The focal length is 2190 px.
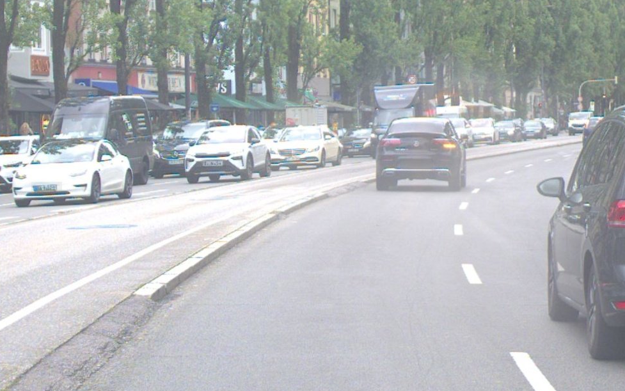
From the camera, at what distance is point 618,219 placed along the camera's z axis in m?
13.2

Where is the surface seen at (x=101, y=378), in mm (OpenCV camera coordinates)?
(-1235, 1065, 12840)

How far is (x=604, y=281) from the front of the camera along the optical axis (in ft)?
45.8

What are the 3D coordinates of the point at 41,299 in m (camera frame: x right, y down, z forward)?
(-2.16, 0.83, 17.54)

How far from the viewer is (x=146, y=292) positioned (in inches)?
719

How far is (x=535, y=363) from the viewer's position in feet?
45.7

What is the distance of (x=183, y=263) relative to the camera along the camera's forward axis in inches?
863

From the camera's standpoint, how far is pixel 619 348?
13485 millimetres

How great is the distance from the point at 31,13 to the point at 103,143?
94.8ft

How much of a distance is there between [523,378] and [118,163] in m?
36.1

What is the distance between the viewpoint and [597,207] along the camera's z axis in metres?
13.2

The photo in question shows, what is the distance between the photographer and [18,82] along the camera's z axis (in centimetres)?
7703

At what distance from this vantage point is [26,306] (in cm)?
1689

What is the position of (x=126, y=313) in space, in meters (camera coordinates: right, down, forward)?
(-1.39, 0.87, 16.33)
